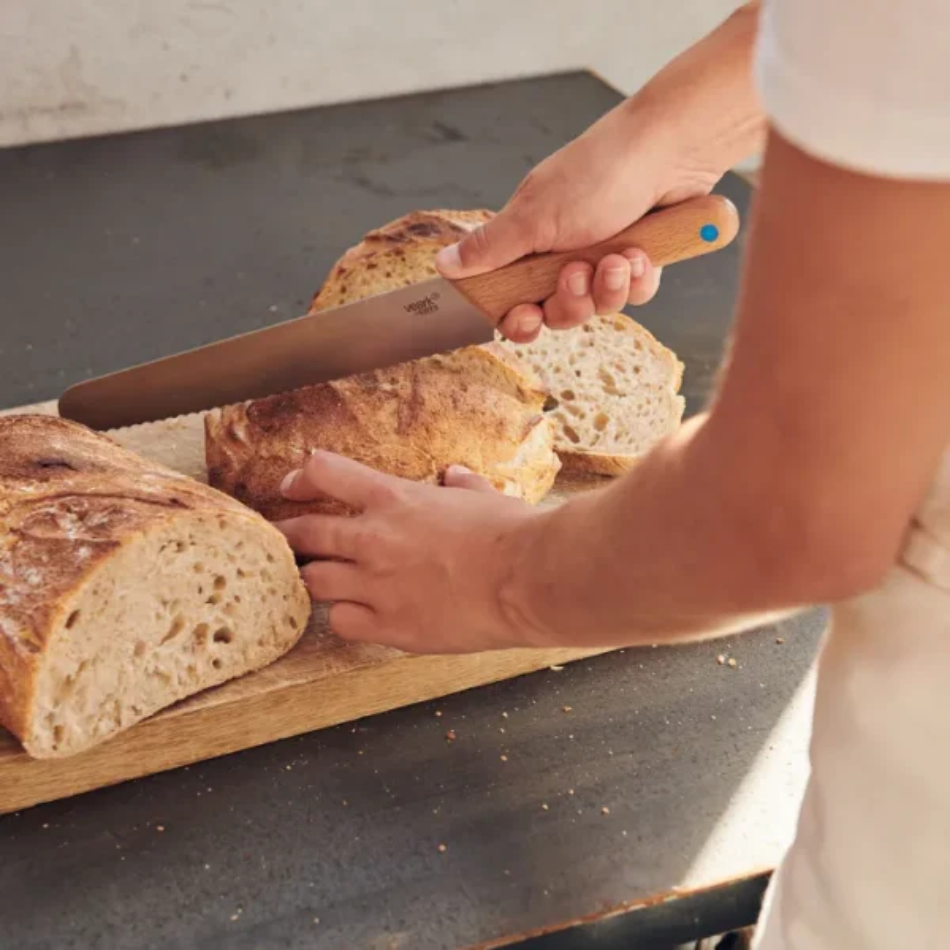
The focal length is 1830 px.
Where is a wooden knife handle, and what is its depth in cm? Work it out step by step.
Position in the image: (646, 233)
Opposite edges: (466, 296), (738, 214)
Size in pixels = sqrt((738 - 466)**2 + (296 - 214)**2) = 284 px
Physical size ~ 12.7 cm
Depth = focal length * physical size / size in pixels = 1830 * 12.7 / 284 = 81.8 cm
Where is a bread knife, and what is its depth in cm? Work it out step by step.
Position in the image: (377, 328)
Opposite edges: (68, 418), (738, 219)
Size in pixels = sqrt((738 - 68)**2 + (418 - 219)**2) = 699 px
Physical size ~ 31.5 cm
Depth = focal length * physical size / size in pixels = 1830 * 31.5 / 699 = 82.5 cm
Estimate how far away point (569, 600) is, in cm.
60.3
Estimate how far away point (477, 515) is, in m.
0.680
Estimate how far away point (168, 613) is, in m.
0.730
